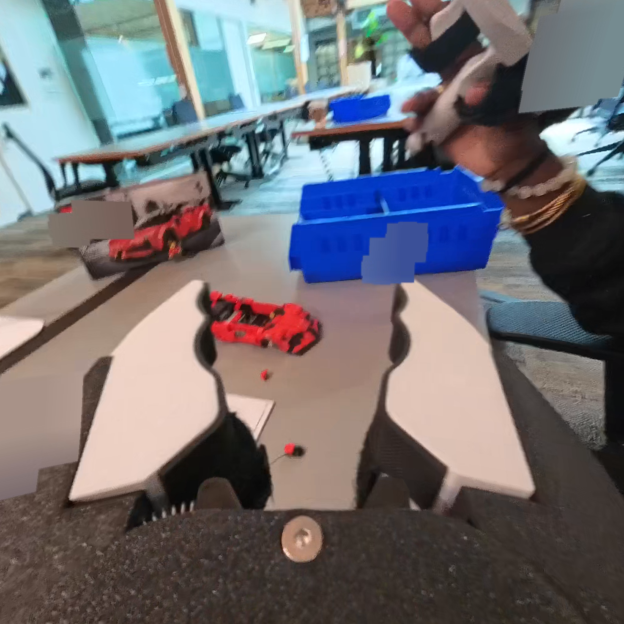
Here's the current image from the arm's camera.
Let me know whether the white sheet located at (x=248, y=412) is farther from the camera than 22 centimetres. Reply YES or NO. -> YES
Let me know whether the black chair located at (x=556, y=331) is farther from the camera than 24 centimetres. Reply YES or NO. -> YES
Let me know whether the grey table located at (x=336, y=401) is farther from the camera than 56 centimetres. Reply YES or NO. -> NO
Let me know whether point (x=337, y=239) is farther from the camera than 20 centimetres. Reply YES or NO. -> YES
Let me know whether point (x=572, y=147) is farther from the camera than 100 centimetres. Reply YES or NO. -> YES
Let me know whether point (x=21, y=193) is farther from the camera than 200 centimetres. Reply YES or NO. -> YES
